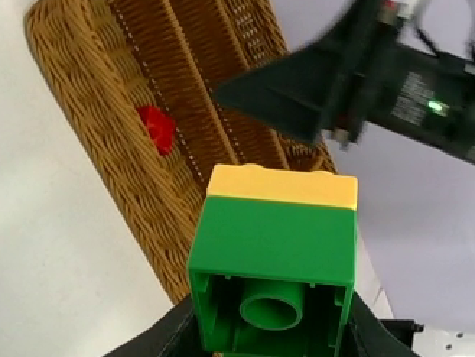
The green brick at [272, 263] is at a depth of 0.103 m.
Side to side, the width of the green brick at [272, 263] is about 0.030 m.
